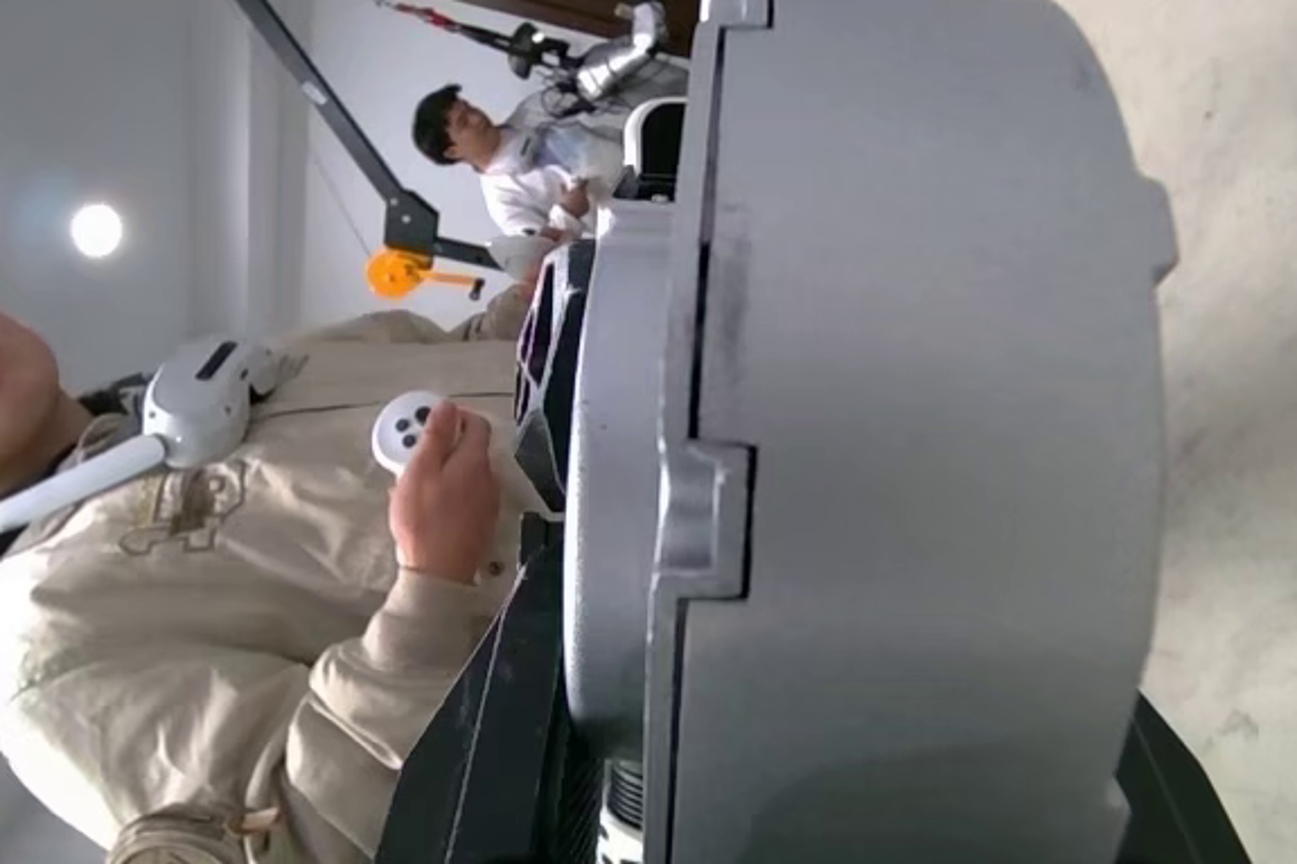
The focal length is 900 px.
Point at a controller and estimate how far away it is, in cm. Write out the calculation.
Position in the image: (418, 432)
Endpoints: (379, 464), (419, 391)
Size in the image = √((419 - 379)² + (464 - 391)²) = 83 px
True size ≈ 5.9 cm
Distance = focal length · true size / size in the image = 900 · 5.9 / 83 = 64.0 cm
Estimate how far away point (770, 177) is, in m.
0.060
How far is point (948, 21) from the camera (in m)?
0.067
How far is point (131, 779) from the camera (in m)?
0.529
